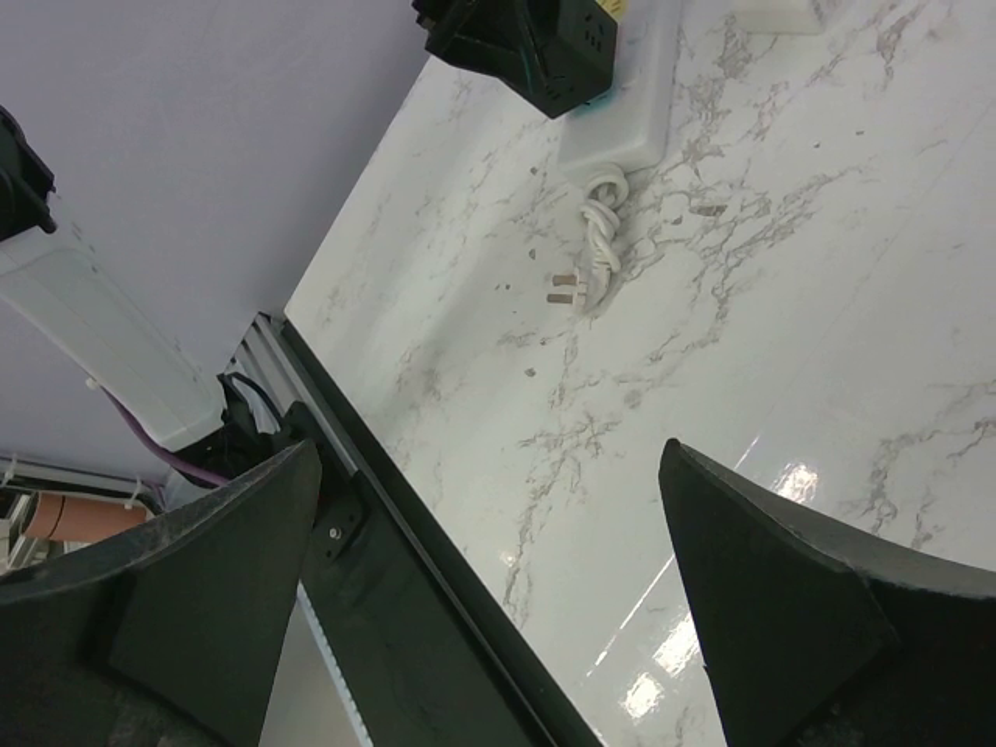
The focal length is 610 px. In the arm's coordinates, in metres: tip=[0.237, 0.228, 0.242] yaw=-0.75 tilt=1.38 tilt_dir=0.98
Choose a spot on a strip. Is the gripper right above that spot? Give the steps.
Strip: at (631, 94)
Spot straight below the gripper: (781, 567)
Error right in the image ≈ -0.025 m
Error up in the image ≈ 0.327 m
Image right, in the arm's axes = (cos(yaw), sin(yaw)) = (cos(-0.75), sin(-0.75)) = (0.732, -0.682)
Image up, in the arm's axes = (-sin(yaw), cos(yaw)) = (0.682, 0.732)
Move = error right × image right + error up × image up = -0.025 × (0.732, -0.682) + 0.327 × (0.682, 0.732) = (0.205, 0.256) m
Target = tip + move = (0.237, 0.228) + (0.205, 0.256) = (0.442, 0.484) m
Distance to move = √(0.205² + 0.256²) = 0.328 m
Lined up (within 0.02 m)? 0.328 ≥ 0.02, so no
